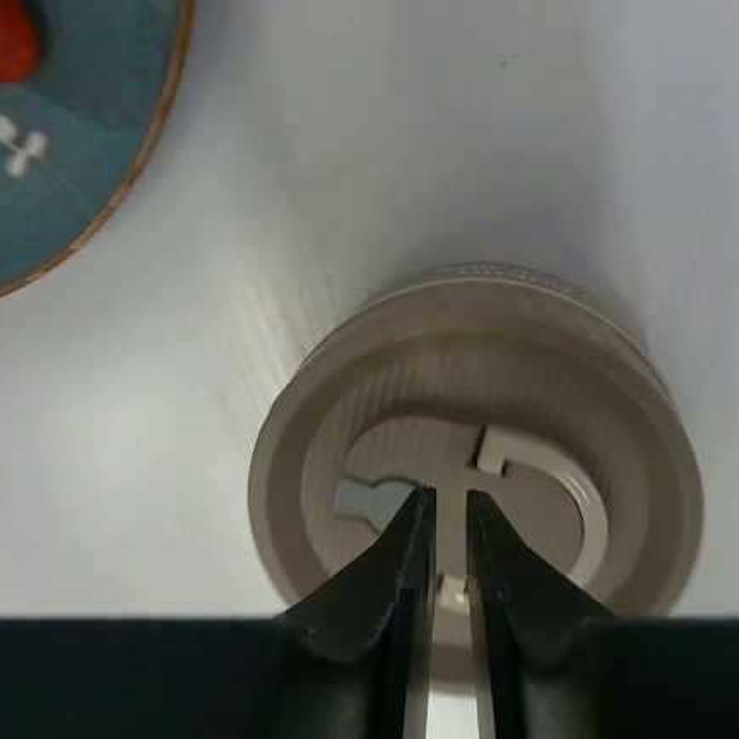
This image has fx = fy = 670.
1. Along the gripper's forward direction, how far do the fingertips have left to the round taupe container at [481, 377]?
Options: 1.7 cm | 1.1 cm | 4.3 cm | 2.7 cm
2.7 cm
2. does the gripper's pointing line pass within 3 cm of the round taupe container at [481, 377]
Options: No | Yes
Yes
